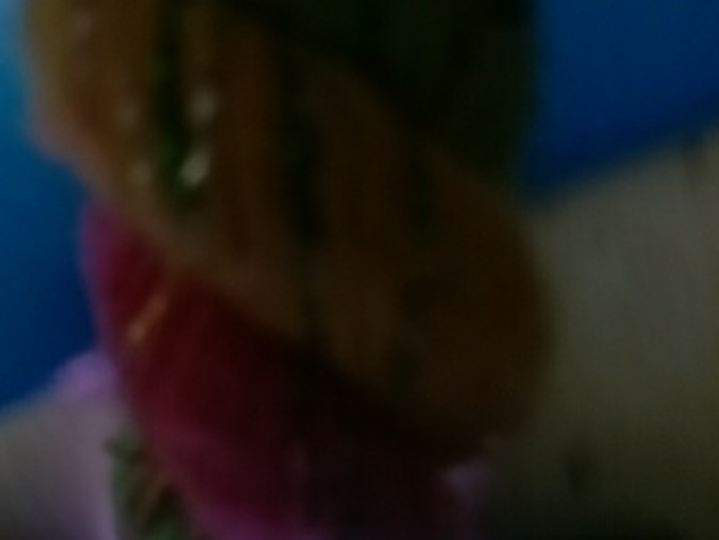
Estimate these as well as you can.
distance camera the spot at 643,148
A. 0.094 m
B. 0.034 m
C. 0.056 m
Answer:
C
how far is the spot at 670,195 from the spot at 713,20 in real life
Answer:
0.012 m
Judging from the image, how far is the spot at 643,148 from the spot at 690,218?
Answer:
0.007 m
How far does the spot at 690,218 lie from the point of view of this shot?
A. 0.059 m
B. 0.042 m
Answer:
A
